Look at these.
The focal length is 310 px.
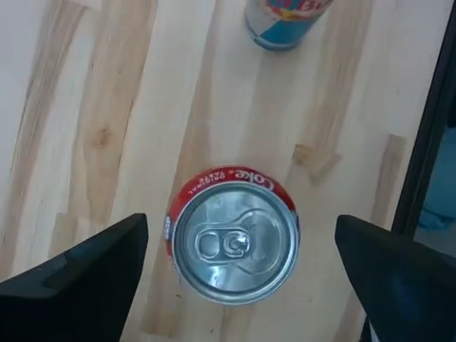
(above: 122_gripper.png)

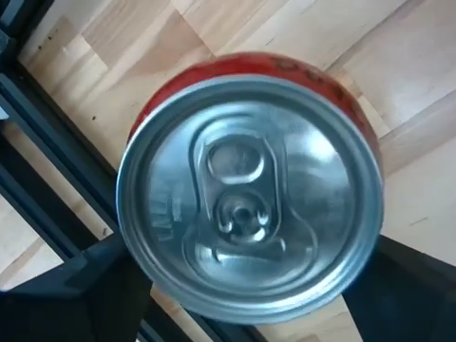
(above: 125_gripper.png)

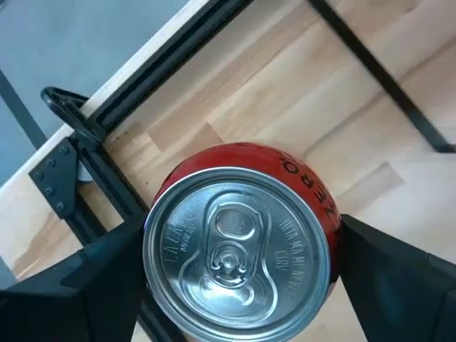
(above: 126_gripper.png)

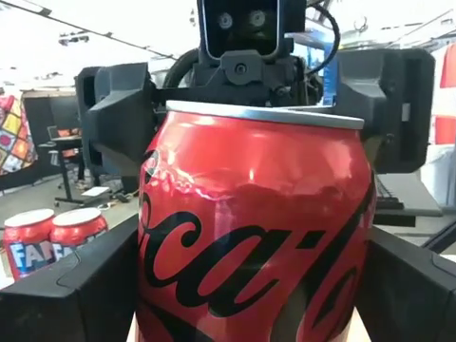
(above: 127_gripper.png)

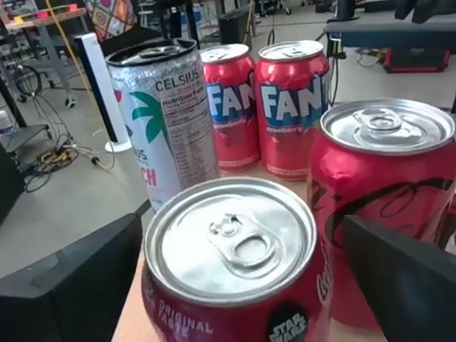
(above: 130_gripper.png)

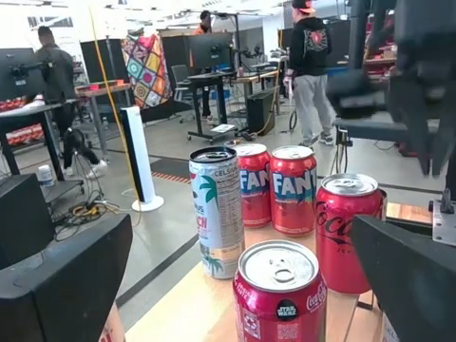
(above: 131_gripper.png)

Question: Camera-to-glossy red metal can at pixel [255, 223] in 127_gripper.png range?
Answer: The camera is 6.7 cm from the glossy red metal can at pixel [255, 223] in 127_gripper.png.

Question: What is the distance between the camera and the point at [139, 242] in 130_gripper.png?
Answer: Approximately 10.4 cm.

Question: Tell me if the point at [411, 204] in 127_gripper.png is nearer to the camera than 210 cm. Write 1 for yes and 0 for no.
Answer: 1

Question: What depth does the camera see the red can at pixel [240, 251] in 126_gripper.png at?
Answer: I'd estimate 8.9 cm.

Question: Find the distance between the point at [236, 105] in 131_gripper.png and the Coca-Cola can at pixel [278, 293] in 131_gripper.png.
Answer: roughly 526.5 cm

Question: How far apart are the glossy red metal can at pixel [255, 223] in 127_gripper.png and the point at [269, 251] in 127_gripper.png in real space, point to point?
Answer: 0.7 cm or so.

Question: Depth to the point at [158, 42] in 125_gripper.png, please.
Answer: It's 17.1 cm away.

